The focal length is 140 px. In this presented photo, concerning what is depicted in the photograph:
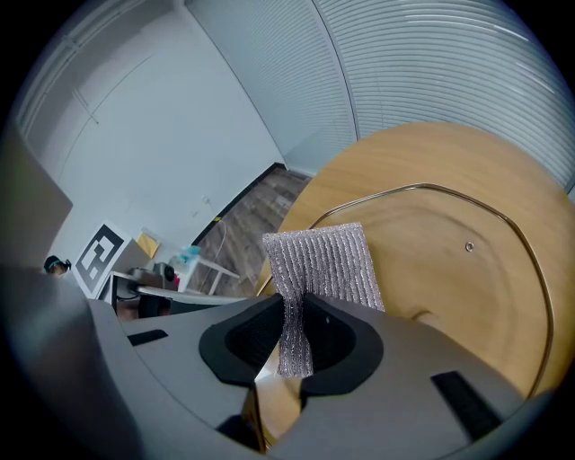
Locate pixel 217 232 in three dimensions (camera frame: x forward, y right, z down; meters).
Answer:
(1.667, -1.004, 0.049)

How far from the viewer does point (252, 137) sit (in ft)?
4.524

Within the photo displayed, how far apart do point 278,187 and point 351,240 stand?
1576 millimetres

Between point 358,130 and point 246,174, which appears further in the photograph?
point 246,174

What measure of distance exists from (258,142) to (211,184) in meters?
0.778

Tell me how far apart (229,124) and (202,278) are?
176.8 centimetres

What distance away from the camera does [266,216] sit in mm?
1425

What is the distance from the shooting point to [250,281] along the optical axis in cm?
110.3

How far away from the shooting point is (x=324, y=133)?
0.844 meters

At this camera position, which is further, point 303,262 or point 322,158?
point 322,158

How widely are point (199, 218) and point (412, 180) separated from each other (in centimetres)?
209.2

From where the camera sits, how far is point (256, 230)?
54.44 inches

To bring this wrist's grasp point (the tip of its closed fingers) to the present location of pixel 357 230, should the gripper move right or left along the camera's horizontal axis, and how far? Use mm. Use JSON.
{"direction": "right", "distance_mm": 68}

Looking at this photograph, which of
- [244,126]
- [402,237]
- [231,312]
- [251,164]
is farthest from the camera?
[251,164]

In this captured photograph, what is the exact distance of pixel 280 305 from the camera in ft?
0.320

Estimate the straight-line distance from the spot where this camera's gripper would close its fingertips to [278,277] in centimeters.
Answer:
1.4

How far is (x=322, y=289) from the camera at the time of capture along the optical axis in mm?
108

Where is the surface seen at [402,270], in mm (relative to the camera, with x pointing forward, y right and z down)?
(131, 127, 50)

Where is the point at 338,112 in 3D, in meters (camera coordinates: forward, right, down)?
(0.635, 0.263, -0.682)

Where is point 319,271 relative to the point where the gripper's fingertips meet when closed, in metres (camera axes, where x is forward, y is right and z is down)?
(0.005, 0.029, -0.016)

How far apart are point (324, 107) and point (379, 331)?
1020 millimetres

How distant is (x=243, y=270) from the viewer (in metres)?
1.186

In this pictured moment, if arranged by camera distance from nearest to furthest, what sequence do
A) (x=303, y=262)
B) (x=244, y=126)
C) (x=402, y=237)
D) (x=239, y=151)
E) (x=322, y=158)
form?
(x=303, y=262) → (x=402, y=237) → (x=322, y=158) → (x=244, y=126) → (x=239, y=151)

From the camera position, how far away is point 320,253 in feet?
0.381

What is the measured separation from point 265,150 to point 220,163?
0.573 metres

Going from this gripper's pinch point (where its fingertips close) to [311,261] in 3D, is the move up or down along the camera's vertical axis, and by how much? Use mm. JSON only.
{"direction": "up", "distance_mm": 25}
